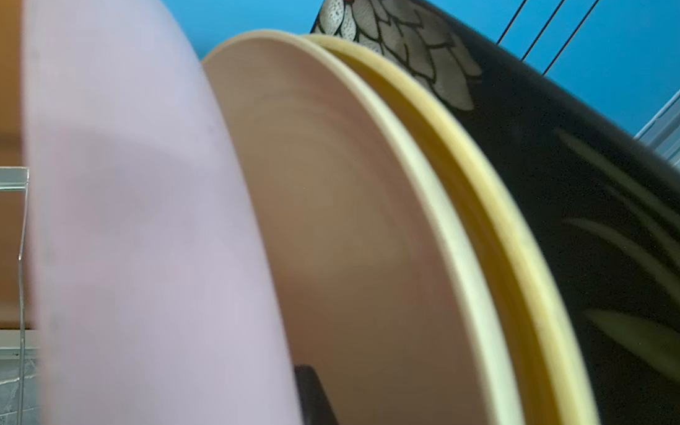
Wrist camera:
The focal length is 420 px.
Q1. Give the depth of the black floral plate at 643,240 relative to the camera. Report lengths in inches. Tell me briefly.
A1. The depth of the black floral plate at 643,240 is 4.1in.

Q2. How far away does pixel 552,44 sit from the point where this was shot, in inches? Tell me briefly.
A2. From the lens, pixel 552,44 is about 16.6in away.

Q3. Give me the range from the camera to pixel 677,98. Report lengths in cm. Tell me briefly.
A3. The distance between the lens and pixel 677,98 is 52.8cm.

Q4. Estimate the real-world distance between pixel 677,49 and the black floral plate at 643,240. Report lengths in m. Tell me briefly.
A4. The real-world distance between pixel 677,49 and the black floral plate at 643,240 is approximately 0.491m.

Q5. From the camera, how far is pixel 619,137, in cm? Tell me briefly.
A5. Pixel 619,137 sits 10.0cm from the camera.

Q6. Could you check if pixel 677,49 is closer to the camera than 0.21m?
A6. no

